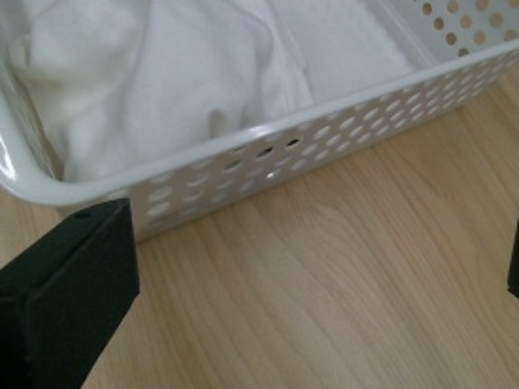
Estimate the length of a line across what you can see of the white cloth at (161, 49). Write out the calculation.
Actual span ≈ 13.2 cm
Edges: (30, 95), (275, 11)
Apparent span = √((275 - 30)² + (95 - 11)²) = 259 px
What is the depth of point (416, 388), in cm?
19.8
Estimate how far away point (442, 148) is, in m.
0.275
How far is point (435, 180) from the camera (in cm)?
26.0
